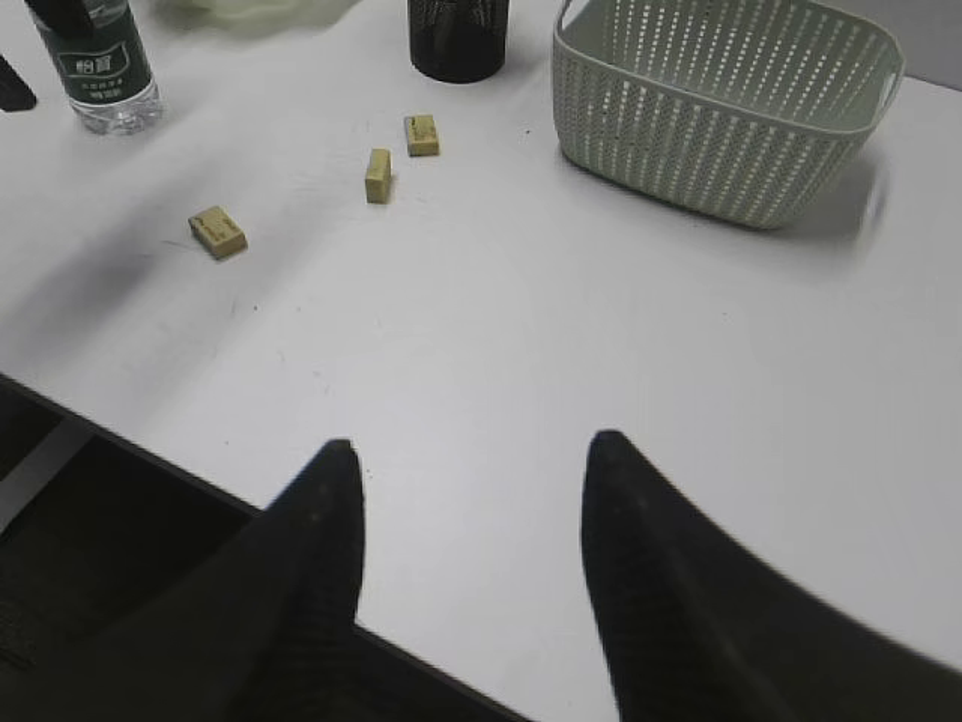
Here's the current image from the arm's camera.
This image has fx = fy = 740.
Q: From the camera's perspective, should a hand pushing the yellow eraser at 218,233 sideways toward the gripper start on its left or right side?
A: left
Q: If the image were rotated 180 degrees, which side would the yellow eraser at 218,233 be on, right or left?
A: right
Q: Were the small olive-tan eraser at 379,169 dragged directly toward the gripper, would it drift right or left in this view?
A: right
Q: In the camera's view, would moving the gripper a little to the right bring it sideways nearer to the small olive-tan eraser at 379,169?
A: no
